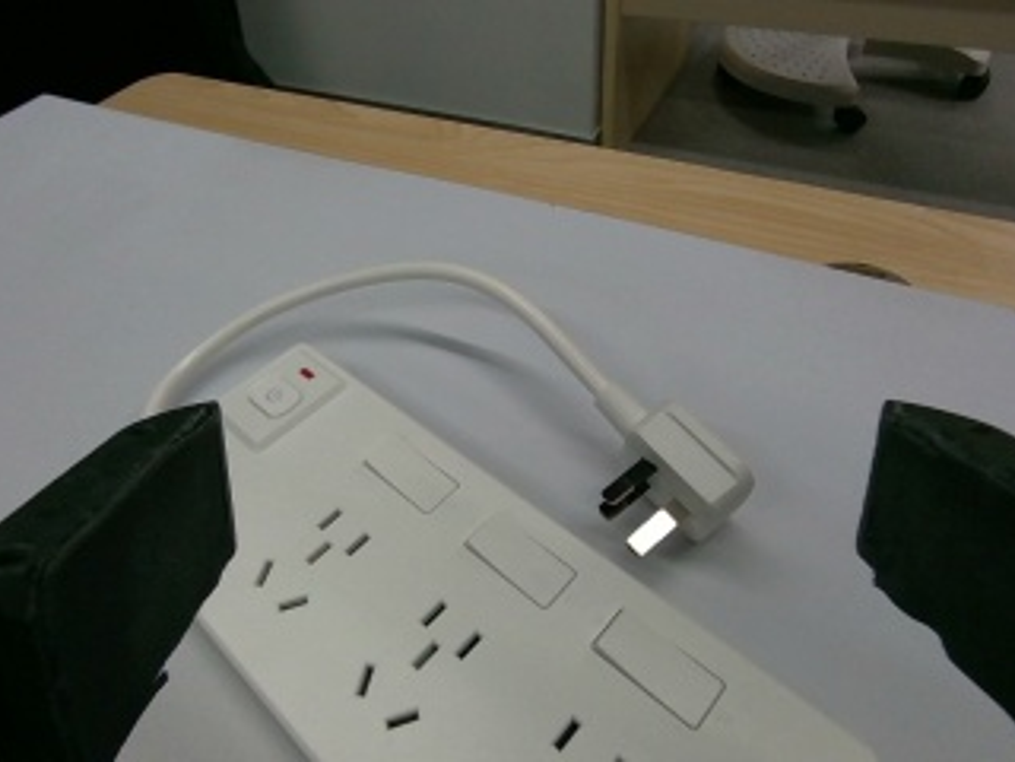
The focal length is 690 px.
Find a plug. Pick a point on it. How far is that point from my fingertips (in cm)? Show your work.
Where the fingertips would meet: pixel (538, 420), depth: about 11.2 cm
Plug: pixel (693, 477), depth: about 19.0 cm
Forward = object depth - fingertip depth = 19.0 - 11.2 = 7.8 cm
Right of the fingertips: about 4.9 cm
Down from the fingertips: about 2.0 cm
Distance = sqrt(forward^2 + right^2 + down^2) = sqrt(7.8^2 + 4.9^2 + 2.0^2) = 9.4 cm
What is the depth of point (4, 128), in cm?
47.1
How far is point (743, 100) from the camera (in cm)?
170.8
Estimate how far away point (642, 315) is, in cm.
28.5
